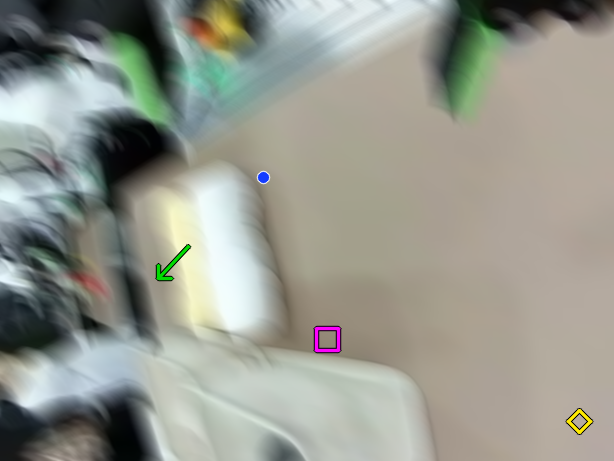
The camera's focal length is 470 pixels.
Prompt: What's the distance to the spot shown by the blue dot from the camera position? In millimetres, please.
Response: Approximately 586 mm

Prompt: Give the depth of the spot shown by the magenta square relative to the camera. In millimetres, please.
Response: Approximately 540 mm

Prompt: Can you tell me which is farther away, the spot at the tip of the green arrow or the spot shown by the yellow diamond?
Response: The spot at the tip of the green arrow

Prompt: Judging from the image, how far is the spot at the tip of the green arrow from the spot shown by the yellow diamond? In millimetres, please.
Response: Approximately 901 mm

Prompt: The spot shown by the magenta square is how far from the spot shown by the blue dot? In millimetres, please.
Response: Approximately 212 mm

